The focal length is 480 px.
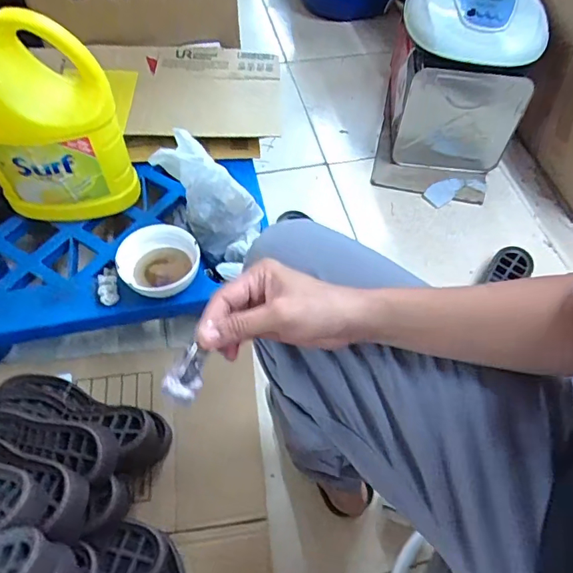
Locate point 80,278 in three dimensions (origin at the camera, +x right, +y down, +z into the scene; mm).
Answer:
(-311, -11, 738)

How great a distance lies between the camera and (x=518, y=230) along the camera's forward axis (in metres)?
0.97

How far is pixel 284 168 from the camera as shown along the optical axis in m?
1.07

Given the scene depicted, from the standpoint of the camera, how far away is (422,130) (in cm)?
100.6

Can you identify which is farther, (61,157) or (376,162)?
(376,162)

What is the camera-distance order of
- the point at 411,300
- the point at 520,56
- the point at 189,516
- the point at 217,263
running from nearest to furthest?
the point at 411,300 < the point at 189,516 < the point at 217,263 < the point at 520,56

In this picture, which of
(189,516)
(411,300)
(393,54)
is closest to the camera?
(411,300)

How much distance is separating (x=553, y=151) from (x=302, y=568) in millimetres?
1025

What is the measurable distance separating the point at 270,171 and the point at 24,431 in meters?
0.69

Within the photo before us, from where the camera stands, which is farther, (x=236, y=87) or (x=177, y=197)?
(x=236, y=87)

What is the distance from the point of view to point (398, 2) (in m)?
1.43

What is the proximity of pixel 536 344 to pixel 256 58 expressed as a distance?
2.660ft

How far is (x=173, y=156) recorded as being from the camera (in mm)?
661

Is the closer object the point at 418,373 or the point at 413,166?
the point at 418,373

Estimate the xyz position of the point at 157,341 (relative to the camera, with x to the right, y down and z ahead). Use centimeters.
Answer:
(-21.9, 9.4, 82.7)

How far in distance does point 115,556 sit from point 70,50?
0.62 metres

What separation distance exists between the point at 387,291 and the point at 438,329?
0.05 metres

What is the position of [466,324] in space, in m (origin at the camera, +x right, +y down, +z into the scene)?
(0.135, 0.028, 0.351)

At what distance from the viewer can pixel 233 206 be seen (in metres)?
0.72

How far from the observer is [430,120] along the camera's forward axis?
3.234 ft

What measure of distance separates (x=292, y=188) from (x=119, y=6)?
46.7 centimetres

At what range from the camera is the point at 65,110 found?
2.072 feet

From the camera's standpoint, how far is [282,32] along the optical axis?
1.56 meters
